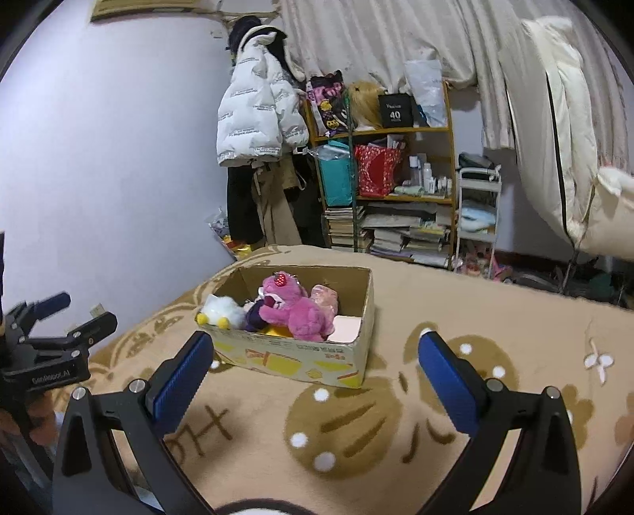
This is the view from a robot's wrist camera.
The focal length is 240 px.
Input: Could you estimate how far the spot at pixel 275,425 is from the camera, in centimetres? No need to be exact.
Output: 27 centimetres
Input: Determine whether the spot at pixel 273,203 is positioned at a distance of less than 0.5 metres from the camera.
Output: no
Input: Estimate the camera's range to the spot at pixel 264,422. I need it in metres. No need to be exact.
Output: 0.28 metres
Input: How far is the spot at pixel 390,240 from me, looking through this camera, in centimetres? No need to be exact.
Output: 120 centimetres
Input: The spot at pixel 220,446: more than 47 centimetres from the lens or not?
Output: no
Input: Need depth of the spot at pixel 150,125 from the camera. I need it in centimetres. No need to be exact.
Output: 94 centimetres
